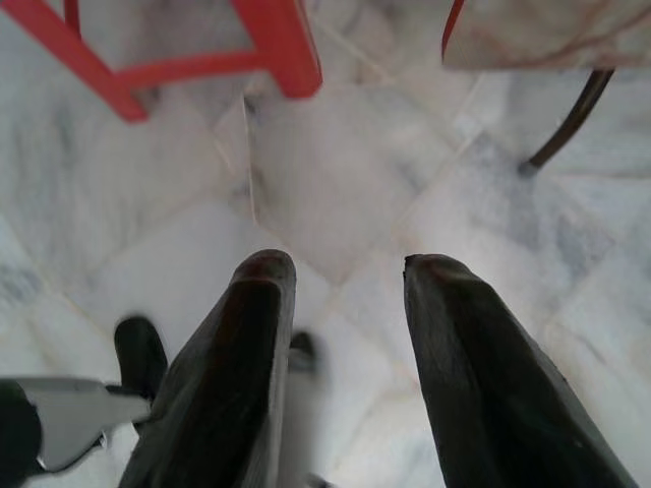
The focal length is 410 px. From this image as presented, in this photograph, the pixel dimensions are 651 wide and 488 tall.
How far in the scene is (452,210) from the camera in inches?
24.49

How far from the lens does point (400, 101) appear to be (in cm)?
63.5

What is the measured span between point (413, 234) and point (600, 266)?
28.8 centimetres

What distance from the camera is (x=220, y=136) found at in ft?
2.14

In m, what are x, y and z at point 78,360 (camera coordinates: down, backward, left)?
(0.197, -0.654, 0.391)

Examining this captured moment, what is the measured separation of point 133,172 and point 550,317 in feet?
2.28

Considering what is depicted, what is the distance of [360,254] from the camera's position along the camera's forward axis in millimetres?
627

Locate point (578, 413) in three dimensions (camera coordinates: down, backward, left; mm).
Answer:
(25, -57, -37)

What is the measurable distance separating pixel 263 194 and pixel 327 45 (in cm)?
26.1

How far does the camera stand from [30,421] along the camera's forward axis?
350mm

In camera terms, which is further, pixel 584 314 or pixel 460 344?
pixel 584 314

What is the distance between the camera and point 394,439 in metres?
0.61

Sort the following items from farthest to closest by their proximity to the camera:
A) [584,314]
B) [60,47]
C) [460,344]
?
[584,314], [60,47], [460,344]

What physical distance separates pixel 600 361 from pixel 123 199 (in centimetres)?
78.6

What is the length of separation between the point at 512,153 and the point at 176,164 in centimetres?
53.1

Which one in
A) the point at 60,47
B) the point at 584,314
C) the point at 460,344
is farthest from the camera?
the point at 584,314

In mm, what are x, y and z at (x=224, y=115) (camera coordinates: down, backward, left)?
(-199, -653, 155)

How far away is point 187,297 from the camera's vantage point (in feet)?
2.11

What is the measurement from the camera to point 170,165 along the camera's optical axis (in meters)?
0.66

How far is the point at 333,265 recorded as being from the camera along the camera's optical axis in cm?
62.9

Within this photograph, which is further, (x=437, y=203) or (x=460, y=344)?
(x=437, y=203)

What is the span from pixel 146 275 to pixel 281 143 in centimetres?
30.1

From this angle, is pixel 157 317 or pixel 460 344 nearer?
pixel 460 344
